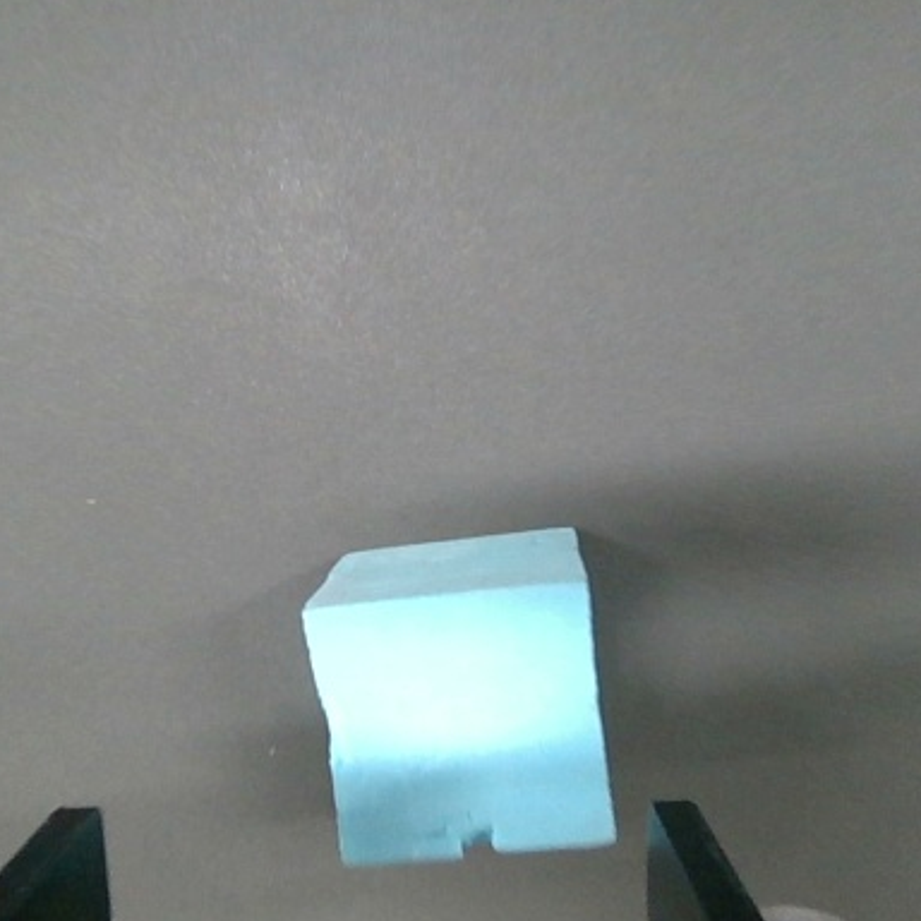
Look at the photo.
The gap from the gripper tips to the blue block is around 0.048 metres.
